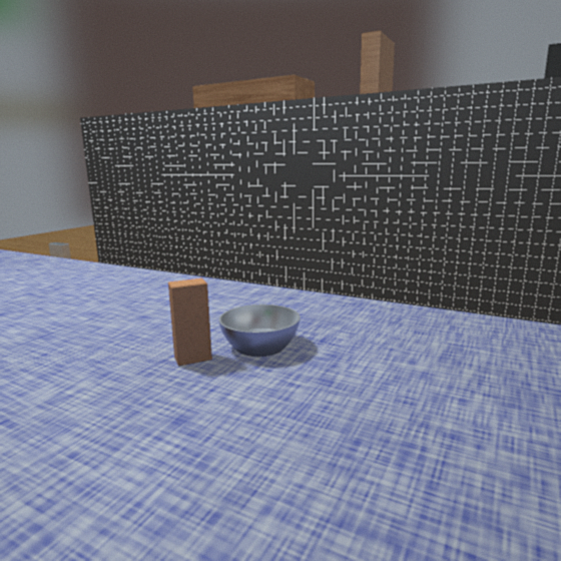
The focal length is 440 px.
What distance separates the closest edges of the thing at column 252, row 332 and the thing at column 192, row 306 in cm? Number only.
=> 1.0
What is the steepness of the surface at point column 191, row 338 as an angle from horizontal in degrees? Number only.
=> 90
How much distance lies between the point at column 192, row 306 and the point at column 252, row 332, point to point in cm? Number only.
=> 4.9
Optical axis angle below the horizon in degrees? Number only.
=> 15
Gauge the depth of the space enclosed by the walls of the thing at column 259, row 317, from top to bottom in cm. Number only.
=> 2.0
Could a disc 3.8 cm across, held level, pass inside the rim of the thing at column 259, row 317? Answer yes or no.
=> yes
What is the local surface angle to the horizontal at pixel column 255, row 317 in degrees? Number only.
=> 67
